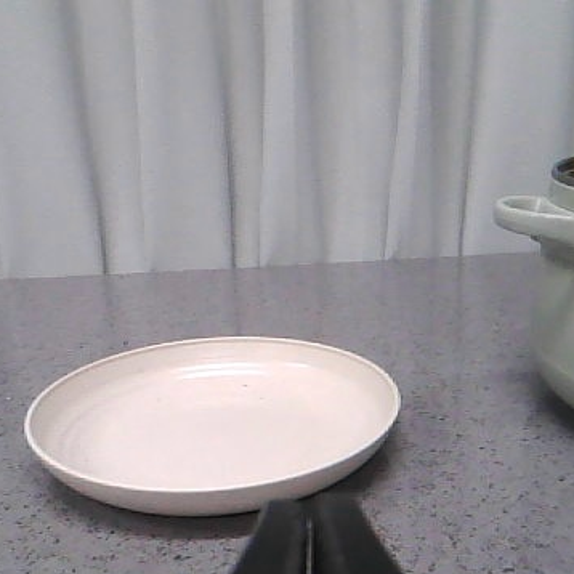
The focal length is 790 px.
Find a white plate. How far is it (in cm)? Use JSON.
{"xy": [215, 425], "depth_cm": 45.0}
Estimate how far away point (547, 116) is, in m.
0.811
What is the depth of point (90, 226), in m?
0.803
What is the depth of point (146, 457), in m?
0.416
